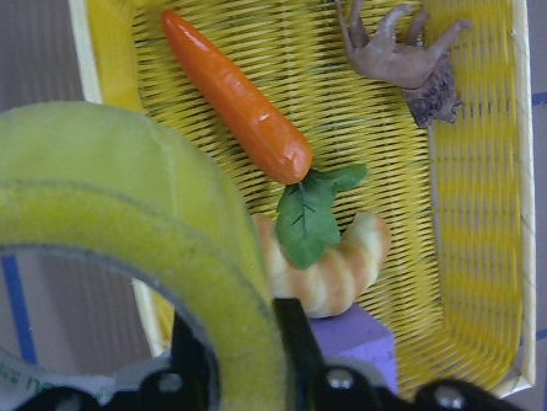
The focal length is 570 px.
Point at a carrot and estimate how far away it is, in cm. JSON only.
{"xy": [273, 143], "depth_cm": 37.2}
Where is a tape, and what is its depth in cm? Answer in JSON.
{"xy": [92, 182], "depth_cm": 12.0}
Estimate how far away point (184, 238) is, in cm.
12.0
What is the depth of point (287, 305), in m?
0.150
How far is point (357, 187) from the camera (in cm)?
44.3
